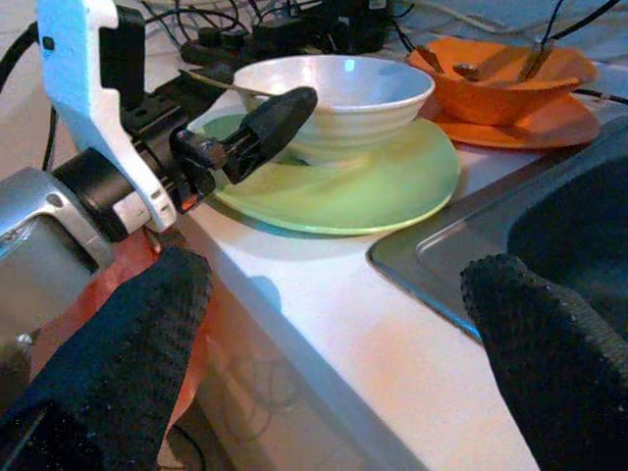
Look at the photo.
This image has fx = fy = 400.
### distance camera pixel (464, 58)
Roughly 47.3 cm.

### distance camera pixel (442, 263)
Roughly 24.2 cm.

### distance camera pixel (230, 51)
Roughly 60.4 cm.

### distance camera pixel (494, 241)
Roughly 26.1 cm.

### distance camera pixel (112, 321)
Roughly 6.7 cm.

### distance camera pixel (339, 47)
Roughly 65.9 cm.

